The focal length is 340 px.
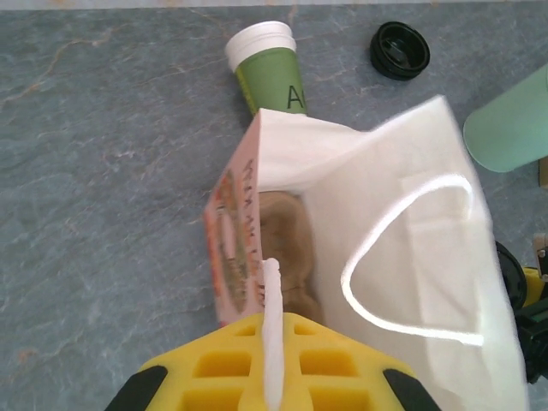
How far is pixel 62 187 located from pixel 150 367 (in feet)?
1.334

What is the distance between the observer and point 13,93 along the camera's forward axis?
0.415 m

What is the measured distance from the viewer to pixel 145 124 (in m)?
0.433

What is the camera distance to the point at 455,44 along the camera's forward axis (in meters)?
0.548

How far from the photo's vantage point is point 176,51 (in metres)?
0.464

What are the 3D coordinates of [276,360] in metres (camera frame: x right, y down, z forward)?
(0.001, 0.030, 0.066)

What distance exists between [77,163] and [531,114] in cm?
55.2

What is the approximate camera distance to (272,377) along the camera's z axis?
0.062m

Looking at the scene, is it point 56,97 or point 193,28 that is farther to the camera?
point 193,28

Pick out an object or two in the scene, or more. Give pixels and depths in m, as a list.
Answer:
- coffee cup (267, 74): 0.396 m
- loose lid (399, 50): 0.511 m

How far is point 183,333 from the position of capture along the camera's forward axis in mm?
384

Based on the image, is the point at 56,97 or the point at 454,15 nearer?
the point at 56,97

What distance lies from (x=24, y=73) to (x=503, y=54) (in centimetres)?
72.1

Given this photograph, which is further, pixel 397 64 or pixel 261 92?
pixel 397 64

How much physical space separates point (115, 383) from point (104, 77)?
0.372 m

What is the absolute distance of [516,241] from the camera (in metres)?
0.481

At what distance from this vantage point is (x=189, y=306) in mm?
392

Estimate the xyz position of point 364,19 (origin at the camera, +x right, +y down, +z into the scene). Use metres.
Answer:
(0.150, -0.297, 0.530)
